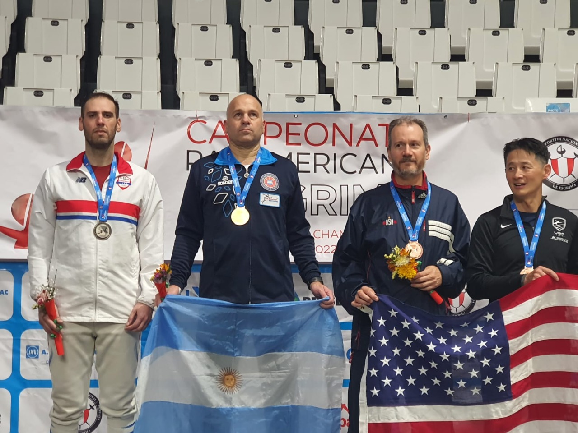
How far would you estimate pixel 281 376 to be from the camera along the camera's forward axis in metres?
3.55

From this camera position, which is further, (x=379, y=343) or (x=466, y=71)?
(x=466, y=71)

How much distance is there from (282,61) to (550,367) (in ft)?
15.7

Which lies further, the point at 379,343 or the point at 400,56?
the point at 400,56

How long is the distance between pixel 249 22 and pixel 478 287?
5.59 m

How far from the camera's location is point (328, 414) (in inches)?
138

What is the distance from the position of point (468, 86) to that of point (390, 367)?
4594 mm

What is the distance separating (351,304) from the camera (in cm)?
357

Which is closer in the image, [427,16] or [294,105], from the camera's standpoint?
[294,105]

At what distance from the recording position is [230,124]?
3668 mm

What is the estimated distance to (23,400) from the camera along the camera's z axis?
15.9ft

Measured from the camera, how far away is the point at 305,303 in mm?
3570

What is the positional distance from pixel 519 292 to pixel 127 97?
4.19 m

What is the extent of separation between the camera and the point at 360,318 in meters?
3.64

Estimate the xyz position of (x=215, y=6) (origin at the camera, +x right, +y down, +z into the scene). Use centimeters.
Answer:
(-89, -255, 834)

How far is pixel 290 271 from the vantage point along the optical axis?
3682 millimetres

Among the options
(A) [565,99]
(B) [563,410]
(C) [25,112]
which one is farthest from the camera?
(A) [565,99]

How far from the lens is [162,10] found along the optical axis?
28.4ft

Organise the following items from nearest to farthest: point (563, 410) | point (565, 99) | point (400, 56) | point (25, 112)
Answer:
point (563, 410), point (25, 112), point (565, 99), point (400, 56)

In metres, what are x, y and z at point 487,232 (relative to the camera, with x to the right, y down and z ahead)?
(1.05, 0.08, 3.64)

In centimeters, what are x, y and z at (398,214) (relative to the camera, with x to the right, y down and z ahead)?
(58, -1, 362)

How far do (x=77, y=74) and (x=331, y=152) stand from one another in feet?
11.1

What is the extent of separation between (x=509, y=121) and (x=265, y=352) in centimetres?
270
